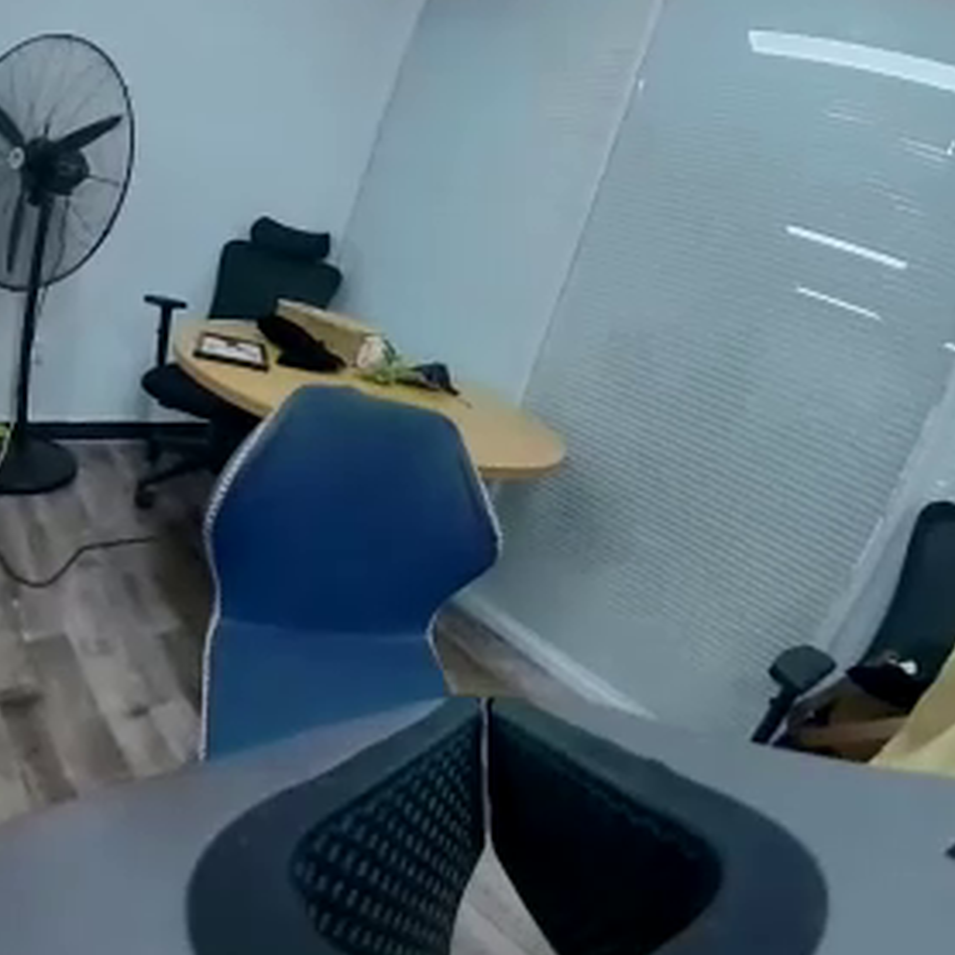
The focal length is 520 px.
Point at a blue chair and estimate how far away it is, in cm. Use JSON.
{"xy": [328, 575], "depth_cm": 76.7}
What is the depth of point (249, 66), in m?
1.591
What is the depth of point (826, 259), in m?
1.089
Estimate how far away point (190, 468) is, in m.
1.743
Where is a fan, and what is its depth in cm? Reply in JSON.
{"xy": [36, 176], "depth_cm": 113.5}
